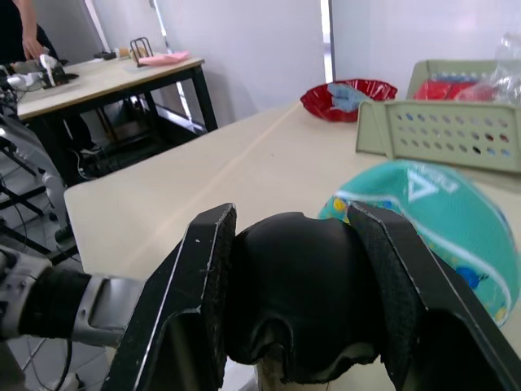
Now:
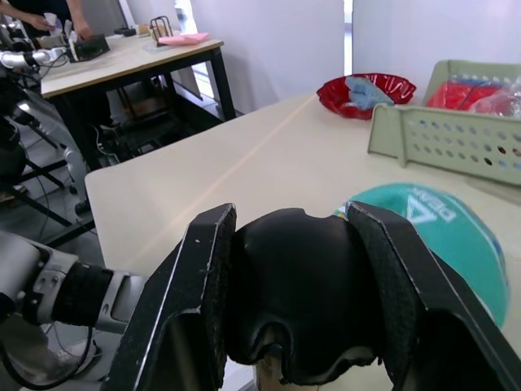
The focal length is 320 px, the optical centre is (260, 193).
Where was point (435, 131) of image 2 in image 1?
[421, 124]
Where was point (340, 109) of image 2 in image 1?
[325, 113]
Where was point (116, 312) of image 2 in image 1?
[94, 319]
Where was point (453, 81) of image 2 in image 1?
[433, 79]
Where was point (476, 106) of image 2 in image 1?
[460, 97]
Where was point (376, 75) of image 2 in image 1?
[357, 81]
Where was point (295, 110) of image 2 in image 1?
[279, 118]
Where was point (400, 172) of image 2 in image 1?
hidden
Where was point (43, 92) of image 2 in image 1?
[19, 114]
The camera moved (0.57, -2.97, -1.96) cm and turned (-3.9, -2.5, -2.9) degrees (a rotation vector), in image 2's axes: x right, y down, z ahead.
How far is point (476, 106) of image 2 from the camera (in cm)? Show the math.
Match in image 1: (460, 97)
Lens distortion: small
With the camera's turn undone = (460, 97) rotated by (3.9, 2.5, 2.9) degrees = (490, 81)
Parallax in y = 81 − 106 = -25 px
Pixels from centre = 81 − 193 = -112 px
Depth = (focal length × move down − pixels from centre × move ahead) / parallax = (320 × (-2.97) − (-112) × (-1.96)) / (-25) = (-950.4 − 219.52) / (-25) = -1169.92 / (-25) = 46.8 cm
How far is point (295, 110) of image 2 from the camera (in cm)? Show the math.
Match in image 1: (279, 118)
Lens distortion: small
With the camera's turn undone = (279, 118) rotated by (3.9, 2.5, 2.9) degrees = (298, 96)
Parallax in y = 96 − 110 = -14 px
Pixels from centre = 96 − 193 = -97 px
Depth = (focal length × move down − pixels from centre × move ahead) / parallax = (320 × (-2.97) − (-97) × (-1.96)) / (-14) = (-950.4 − 190.12) / (-14) = -1140.52 / (-14) = 81.5 cm
